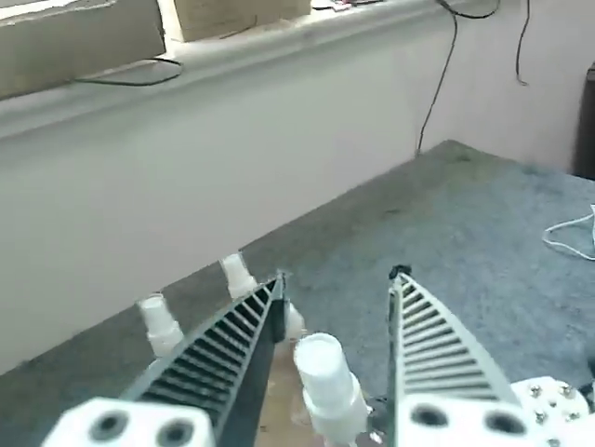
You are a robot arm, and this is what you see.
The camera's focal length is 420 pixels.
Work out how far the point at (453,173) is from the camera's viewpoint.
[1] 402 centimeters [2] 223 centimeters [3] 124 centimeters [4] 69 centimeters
[4] 69 centimeters
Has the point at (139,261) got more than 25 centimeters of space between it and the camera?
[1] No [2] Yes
[2] Yes
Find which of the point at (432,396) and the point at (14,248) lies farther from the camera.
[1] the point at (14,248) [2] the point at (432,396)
[1] the point at (14,248)
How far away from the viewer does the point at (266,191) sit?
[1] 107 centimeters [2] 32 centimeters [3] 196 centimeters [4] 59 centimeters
[4] 59 centimeters
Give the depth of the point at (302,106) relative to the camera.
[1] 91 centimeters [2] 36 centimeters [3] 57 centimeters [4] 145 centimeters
[3] 57 centimeters
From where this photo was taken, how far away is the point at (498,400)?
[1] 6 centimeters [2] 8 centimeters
[2] 8 centimeters
